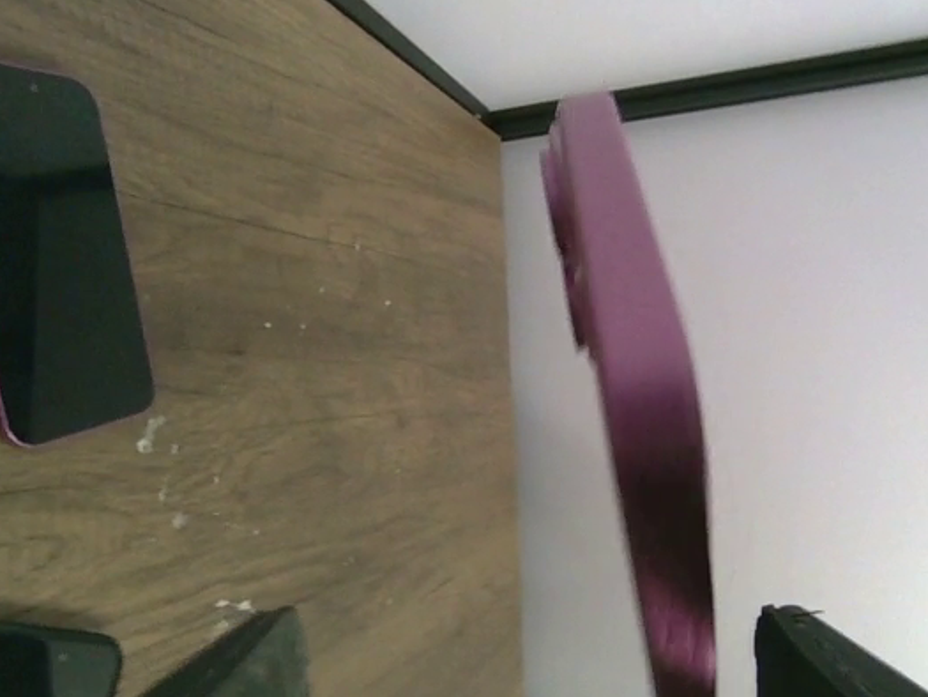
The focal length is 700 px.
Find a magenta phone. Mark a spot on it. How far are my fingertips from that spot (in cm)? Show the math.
Where the fingertips would meet: at (529, 647), depth ≈ 9.5 cm
Magenta phone: at (48, 291), depth ≈ 27.9 cm
Ahead = object depth - fingertip depth = 27.9 - 9.5 = 18.4 cm
Right of the fingertips ≈ -19.4 cm
Down from the fingertips ≈ -7.7 cm
Straight-line distance = sqrt(ahead^2 + right^2 + down^2) = sqrt(18.4^2 + (-19.4)^2 + (-7.7)^2) = 27.8 cm
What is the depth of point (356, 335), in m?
0.50
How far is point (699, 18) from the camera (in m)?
0.62
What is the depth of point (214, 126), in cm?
37.7
